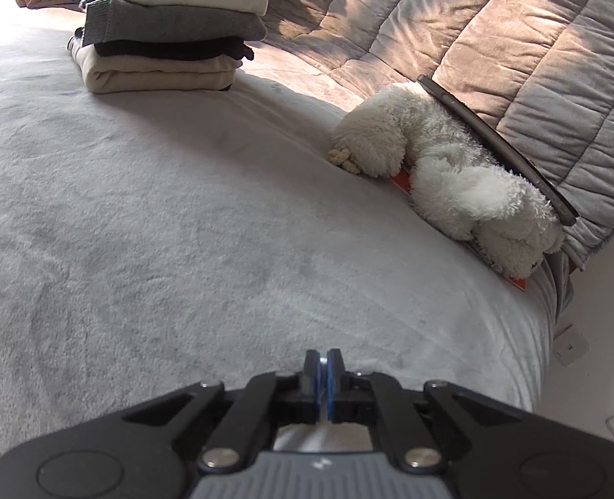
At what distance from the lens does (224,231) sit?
8.20 inches

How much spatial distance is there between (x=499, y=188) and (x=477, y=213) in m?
0.04

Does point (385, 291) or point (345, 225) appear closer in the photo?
point (385, 291)

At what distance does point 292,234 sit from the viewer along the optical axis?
233 mm

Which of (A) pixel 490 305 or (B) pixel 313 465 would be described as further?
(A) pixel 490 305

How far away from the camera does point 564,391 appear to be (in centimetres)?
63.0

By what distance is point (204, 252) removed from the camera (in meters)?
0.19

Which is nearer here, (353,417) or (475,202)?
(353,417)

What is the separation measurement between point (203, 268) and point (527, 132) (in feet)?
1.68

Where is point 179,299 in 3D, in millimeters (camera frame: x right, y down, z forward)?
(-62, 24, 160)

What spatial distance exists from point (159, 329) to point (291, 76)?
0.47m

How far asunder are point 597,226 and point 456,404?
540 mm

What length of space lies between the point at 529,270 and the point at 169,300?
360mm

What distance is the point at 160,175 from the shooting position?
0.22 metres

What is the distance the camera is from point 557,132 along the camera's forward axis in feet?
1.33

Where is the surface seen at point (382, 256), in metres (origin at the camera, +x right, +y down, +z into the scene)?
(0.057, 0.005, 0.258)

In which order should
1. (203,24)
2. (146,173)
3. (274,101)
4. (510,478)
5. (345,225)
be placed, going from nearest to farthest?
(510,478)
(146,173)
(345,225)
(203,24)
(274,101)

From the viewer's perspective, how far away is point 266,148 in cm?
31.1

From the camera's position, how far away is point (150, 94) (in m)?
0.31

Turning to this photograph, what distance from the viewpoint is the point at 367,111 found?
0.37 metres

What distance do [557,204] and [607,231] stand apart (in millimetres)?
232

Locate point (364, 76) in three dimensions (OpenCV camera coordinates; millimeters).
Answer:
(97, -303, 540)

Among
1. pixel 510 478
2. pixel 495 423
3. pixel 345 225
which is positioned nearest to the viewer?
pixel 510 478
